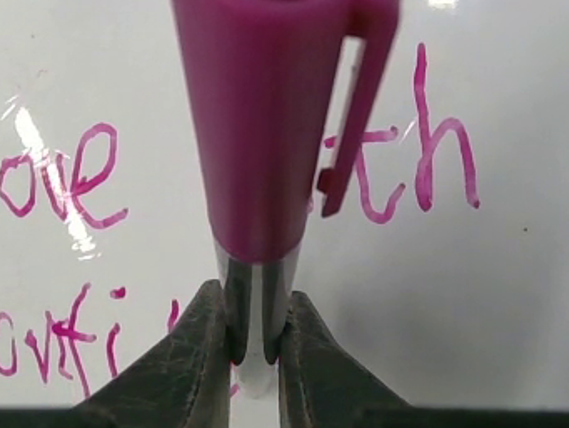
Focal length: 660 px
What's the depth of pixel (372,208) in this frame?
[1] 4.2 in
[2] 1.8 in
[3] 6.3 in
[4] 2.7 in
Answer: [3] 6.3 in
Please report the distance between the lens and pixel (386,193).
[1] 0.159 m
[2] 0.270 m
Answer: [1] 0.159 m
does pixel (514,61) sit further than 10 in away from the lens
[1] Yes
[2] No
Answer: [2] No
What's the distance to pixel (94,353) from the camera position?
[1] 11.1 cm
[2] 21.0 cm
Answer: [2] 21.0 cm
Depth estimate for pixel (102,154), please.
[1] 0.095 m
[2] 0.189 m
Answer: [2] 0.189 m
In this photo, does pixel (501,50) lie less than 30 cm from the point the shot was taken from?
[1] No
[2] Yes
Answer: [2] Yes
